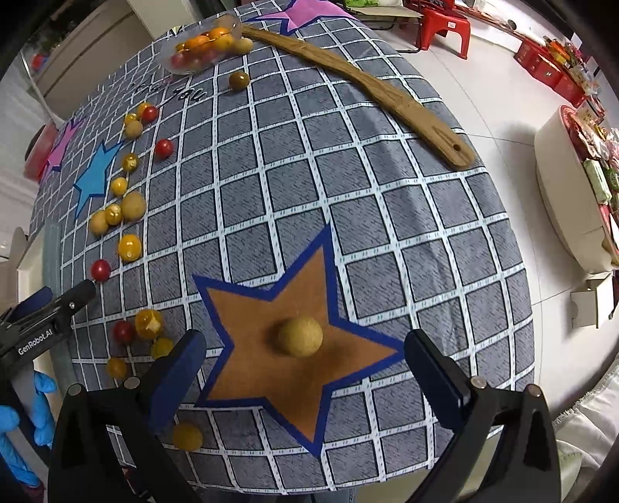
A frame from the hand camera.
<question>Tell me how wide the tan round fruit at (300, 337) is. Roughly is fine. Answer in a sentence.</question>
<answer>To grasp the tan round fruit at (300, 337), the gripper must open about 3 cm.</answer>
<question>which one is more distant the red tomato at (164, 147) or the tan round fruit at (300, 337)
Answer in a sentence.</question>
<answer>In this photo, of the red tomato at (164, 147) and the tan round fruit at (300, 337), the more distant one is the red tomato.</answer>
